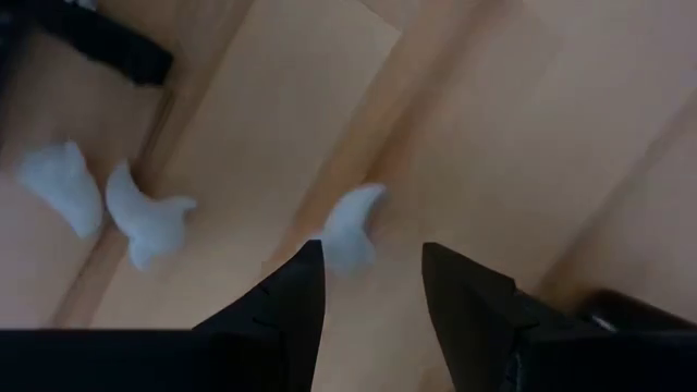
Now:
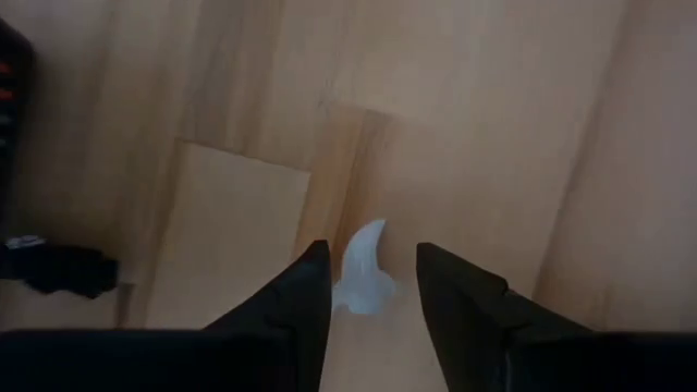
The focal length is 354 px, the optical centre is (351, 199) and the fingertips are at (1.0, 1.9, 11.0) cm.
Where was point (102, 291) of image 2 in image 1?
[150, 81]
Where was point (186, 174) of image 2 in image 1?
out of view
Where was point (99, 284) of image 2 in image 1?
[150, 73]
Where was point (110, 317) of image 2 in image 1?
[146, 123]
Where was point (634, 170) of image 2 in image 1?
out of view
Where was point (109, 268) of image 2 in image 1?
[163, 60]
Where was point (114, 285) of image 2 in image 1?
[162, 84]
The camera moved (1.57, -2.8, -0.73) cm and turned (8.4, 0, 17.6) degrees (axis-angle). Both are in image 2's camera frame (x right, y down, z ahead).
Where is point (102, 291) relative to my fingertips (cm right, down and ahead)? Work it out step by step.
Same point in image 1: (150, 81)
Lens distortion: small
Corrected for the turn = (150, 81) rotated by (-8.4, 0, -17.6) degrees = (137, 199)
Disparity in y = 199 - 291 = -92 px
Pixels from centre = 199 - 199 = 0 px
Depth = (focal length * move down - pixels from centre * move ahead) / disparity = (354 * (-2.8) - 0 * (-0.73)) / (-92) = (-991.2 - 0) / (-92) = -991.2 / (-92) = 10.8 cm
Right of the camera = (x - centre x) * depth / focal length = (102 - 351) * 10.8 / 354 = -7.6 cm
Down from the camera = (y - centre y) * depth / focal length = (291 - 199) * 10.8 / 354 = 2.8 cm
Offset = (right, down, depth) - fingertips = (-7.6, 2.8, 10.8) - (1.0, 1.9, 11.0) = (-8.6, 0.9, -0.2) cm
Between the fingers? no
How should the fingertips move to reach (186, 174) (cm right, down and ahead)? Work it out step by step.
Same point in image 1: out of view, so can't triangulate
Depth by eye: about 11.5 cm
Right of the camera = (x - centre x) * depth / focal length = (186 - 351) * 11.5 / 354 = -5.4 cm
Down from the camera = (y - centre y) * depth / focal length = (174 - 199) * 11.5 / 354 = -0.8 cm
Offset = (right, down, depth) - fingertips = (-5.4, -0.8, 11.5) - (1.0, 1.9, 11.0) = (-6.4, -2.7, 0.5) cm
Between the fingers? no
